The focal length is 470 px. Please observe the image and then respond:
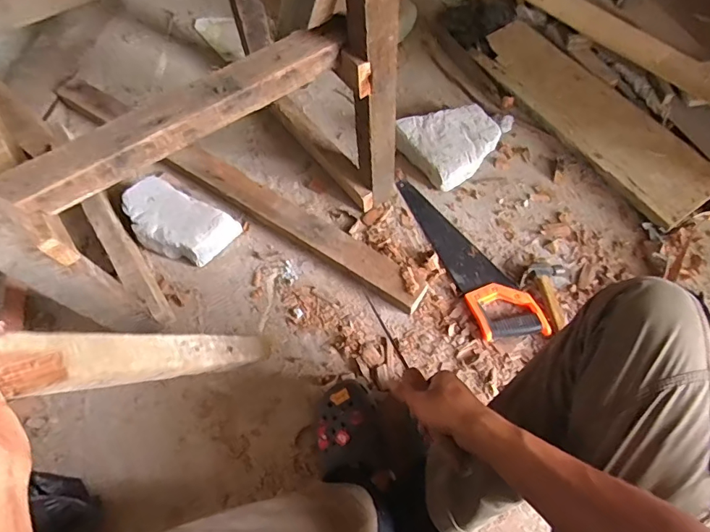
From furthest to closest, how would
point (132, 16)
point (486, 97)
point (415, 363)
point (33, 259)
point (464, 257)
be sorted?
point (132, 16) > point (486, 97) > point (464, 257) > point (415, 363) > point (33, 259)

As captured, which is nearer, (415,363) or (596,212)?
(415,363)

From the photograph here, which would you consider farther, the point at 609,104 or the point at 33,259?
the point at 609,104

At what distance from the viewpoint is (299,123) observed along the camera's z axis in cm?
104.6

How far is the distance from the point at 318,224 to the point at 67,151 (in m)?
0.428

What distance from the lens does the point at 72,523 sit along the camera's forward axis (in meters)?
0.666

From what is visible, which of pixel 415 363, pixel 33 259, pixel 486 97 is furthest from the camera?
pixel 486 97

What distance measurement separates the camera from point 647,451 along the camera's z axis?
406 mm

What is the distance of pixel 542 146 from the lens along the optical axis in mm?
1032

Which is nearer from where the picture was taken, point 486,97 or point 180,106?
point 180,106

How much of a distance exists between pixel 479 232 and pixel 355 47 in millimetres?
451

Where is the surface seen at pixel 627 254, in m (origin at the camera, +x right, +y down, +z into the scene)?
(0.554, -0.023, 0.907)

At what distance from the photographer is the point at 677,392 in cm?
40.5

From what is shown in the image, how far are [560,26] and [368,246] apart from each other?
30.87 inches

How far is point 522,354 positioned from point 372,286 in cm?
30.3

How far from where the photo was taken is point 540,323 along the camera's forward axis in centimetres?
84.3

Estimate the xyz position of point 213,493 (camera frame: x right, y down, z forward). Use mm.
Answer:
(-216, 353, 765)

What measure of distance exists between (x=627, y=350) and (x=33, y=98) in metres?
1.347

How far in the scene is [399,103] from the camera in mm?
1159

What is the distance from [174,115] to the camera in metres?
0.646

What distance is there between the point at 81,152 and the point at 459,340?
2.086ft

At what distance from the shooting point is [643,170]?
3.008 feet

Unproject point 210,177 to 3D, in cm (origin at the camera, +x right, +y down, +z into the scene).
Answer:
(-28.9, -18.1, 100.6)
